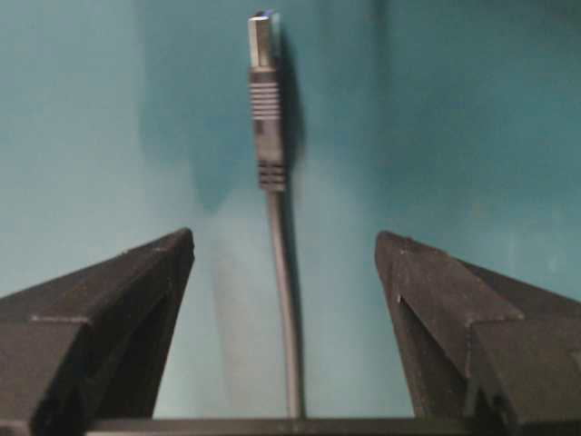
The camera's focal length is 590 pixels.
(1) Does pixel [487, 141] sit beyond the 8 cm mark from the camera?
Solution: Yes
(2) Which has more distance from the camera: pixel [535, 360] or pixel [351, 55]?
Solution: Pixel [351, 55]
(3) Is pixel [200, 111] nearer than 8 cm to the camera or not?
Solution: No
